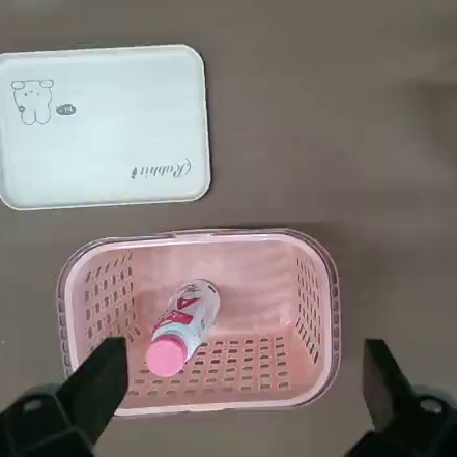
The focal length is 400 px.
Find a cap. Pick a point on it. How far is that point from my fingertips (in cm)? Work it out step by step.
Where the fingertips would meet: at (247, 344), depth ≈ 15.6 cm
Cap: at (167, 352), depth ≈ 39.7 cm
Ahead = object depth - fingertip depth = 39.7 - 15.6 = 24.1 cm
Right of the fingertips ≈ -9.3 cm
Down from the fingertips ≈ 8.7 cm
Straight-line distance = √(ahead² + right² + down²) = √(24.1² + (-9.3)² + 8.7²) = 27.3 cm
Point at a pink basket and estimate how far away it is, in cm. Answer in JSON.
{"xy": [270, 353], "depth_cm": 54.2}
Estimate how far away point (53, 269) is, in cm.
59.2
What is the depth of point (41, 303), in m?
0.59
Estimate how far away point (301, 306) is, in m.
0.57
